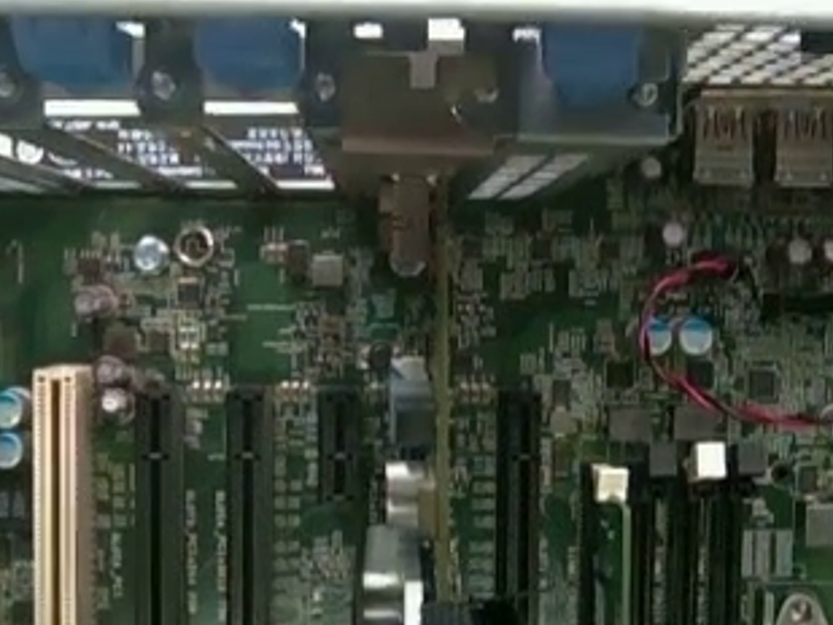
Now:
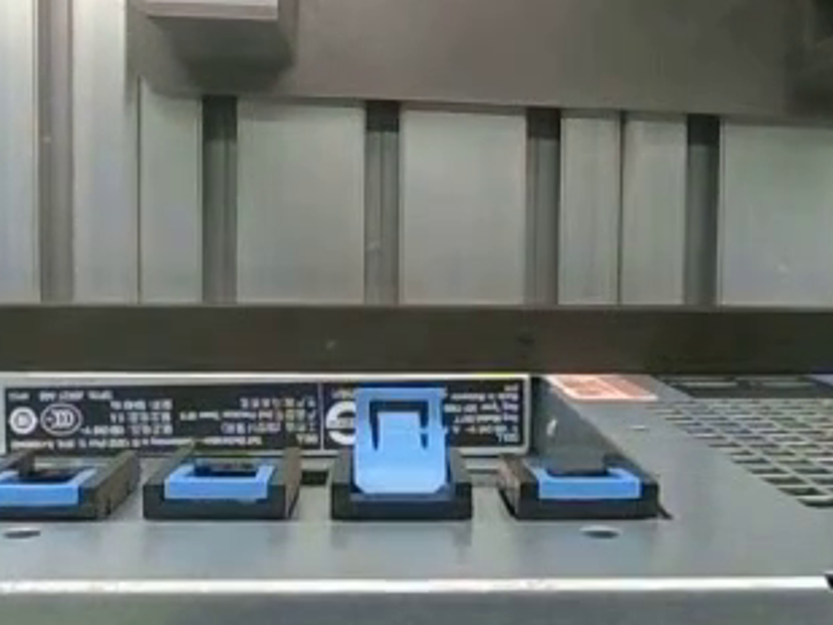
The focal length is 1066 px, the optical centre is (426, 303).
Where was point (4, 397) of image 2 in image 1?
hidden
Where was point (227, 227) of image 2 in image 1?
out of view
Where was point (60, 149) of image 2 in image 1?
out of view
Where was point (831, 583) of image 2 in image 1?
out of view
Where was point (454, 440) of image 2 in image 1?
hidden
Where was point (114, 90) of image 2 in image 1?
out of view
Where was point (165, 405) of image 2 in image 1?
hidden
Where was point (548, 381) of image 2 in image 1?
hidden
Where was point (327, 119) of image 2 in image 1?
out of view
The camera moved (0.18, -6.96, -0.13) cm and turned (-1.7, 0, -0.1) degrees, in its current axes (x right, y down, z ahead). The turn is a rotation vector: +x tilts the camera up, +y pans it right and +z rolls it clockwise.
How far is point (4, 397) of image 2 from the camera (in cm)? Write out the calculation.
Match in image 1: hidden, so can't triangulate
Depth by eye ≈ 24.4 cm
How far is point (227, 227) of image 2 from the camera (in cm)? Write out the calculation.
Match in image 1: out of view, so can't triangulate
Depth by eye ≈ 26.1 cm
